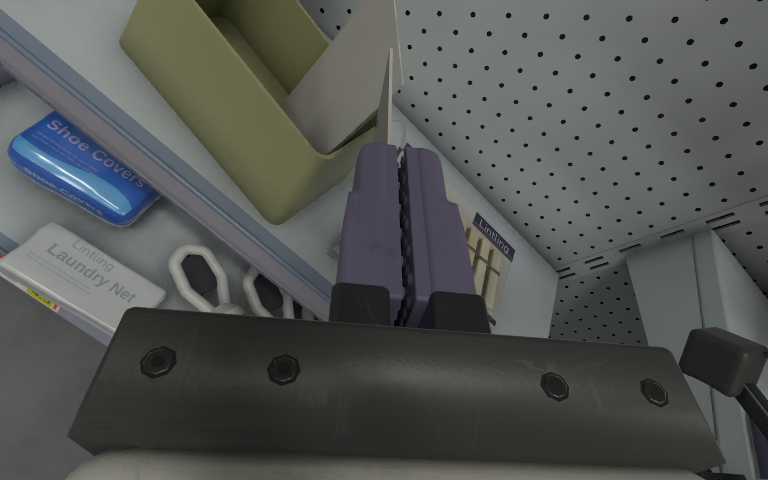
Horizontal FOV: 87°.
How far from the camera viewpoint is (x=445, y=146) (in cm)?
54.5

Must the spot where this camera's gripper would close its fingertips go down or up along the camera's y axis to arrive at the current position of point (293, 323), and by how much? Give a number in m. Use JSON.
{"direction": "down", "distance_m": 0.028}

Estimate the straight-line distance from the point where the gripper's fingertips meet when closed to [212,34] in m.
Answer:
0.24

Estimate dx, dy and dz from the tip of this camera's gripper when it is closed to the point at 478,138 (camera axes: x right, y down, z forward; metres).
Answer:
(0.118, -0.113, 0.387)

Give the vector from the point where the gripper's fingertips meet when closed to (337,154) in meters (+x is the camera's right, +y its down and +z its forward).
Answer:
(-0.037, -0.050, 0.182)

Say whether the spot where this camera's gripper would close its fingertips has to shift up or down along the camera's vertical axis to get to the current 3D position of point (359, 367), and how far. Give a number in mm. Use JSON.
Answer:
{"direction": "down", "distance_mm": 35}

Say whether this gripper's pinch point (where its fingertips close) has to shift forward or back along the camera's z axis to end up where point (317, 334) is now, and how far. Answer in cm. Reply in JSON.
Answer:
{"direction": "back", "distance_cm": 6.5}

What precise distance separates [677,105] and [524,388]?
0.46m

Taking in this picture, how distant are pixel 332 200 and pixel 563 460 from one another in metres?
0.37

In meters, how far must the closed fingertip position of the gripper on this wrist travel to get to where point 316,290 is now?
0.25

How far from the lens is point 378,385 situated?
0.06 metres

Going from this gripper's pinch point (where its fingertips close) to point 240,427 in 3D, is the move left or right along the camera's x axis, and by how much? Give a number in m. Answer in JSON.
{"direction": "left", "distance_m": 0.021}

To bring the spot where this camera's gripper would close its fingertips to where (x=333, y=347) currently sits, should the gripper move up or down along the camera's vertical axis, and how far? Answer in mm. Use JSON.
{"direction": "down", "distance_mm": 32}

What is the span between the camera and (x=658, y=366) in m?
0.07

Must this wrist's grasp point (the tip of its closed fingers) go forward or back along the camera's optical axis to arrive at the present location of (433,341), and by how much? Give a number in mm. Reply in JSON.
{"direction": "back", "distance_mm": 62}

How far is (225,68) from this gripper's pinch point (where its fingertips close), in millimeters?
233

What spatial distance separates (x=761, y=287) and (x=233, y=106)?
24.84 inches

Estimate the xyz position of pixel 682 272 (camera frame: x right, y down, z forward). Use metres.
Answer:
(0.338, 0.037, 0.463)

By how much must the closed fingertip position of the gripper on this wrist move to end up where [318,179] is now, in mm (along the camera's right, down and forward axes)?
(-55, -34, 202)

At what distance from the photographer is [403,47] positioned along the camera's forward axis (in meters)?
0.47
